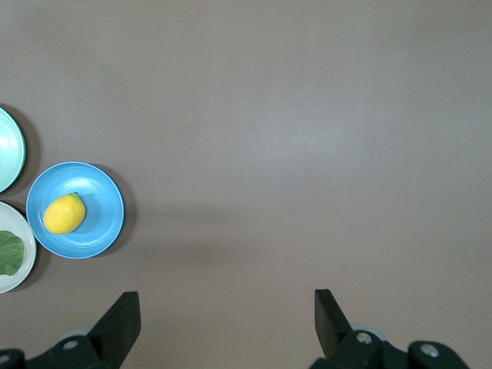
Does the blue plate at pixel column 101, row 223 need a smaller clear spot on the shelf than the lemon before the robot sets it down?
no
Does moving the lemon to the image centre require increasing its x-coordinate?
yes
